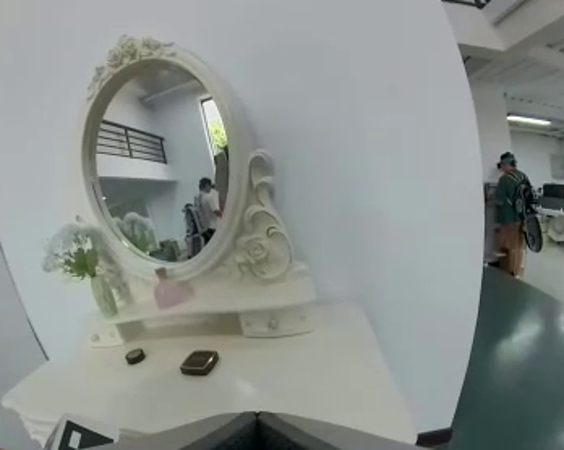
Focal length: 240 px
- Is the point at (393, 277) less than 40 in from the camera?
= yes
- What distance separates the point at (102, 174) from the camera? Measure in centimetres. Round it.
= 68
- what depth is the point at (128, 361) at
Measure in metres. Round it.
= 0.47
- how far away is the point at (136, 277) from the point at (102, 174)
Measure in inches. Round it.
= 14
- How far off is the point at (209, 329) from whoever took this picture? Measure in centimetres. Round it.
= 61
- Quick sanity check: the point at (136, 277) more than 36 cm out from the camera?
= yes
